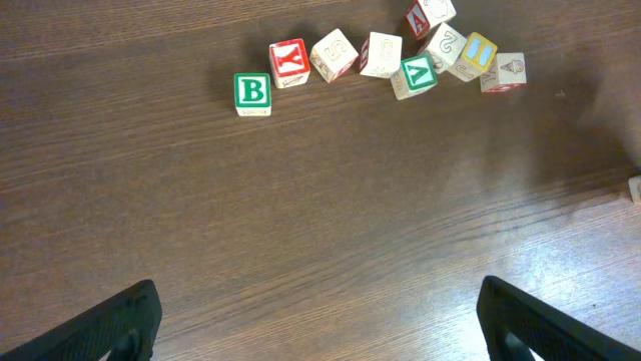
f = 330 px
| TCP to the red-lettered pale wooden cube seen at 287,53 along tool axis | 23.0 centimetres |
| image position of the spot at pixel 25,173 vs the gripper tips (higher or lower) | higher |
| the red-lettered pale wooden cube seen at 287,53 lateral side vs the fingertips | left |
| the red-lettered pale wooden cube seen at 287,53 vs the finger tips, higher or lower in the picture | higher |
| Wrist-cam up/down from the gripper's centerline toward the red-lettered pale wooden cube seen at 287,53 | up |
